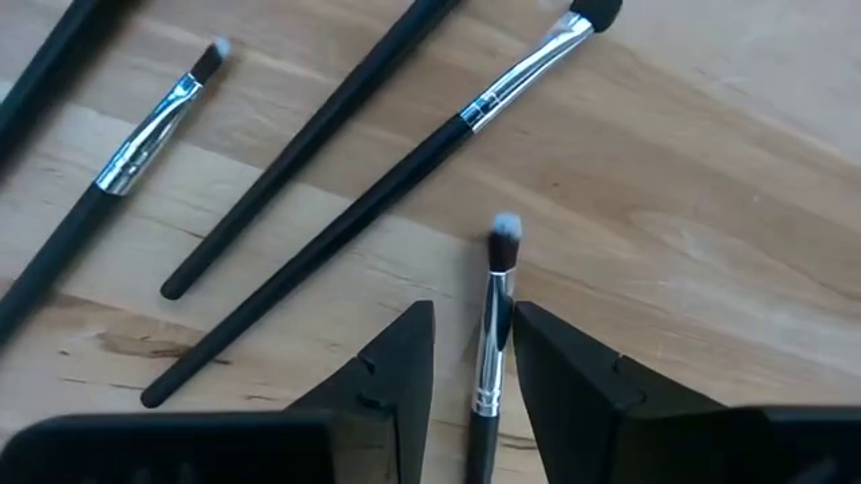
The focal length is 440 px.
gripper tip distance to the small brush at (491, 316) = 0.3 cm
